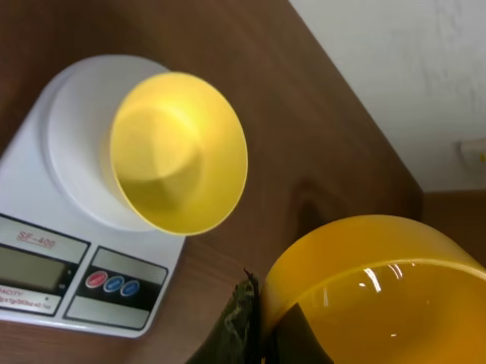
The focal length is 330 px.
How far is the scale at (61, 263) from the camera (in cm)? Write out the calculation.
Actual size: about 19.7 cm
Edges: (53, 326), (89, 58)
Size in the image = sqrt((89 - 53)^2 + (326 - 58)^2) = 270 px
Depth = focal length * actual size / size in the image = 330 * 19.7 / 270 = 24.1 cm
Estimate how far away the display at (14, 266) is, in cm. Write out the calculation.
Actual size: about 2.1 cm
Edges: (10, 285), (18, 252)
Size in the image = sqrt((18 - 10)^2 + (285 - 252)^2) = 34 px
Depth = focal length * actual size / size in the image = 330 * 2.1 / 34 = 20.4 cm
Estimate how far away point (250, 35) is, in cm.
42.9
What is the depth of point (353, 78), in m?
0.612
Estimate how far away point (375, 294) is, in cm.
12.4
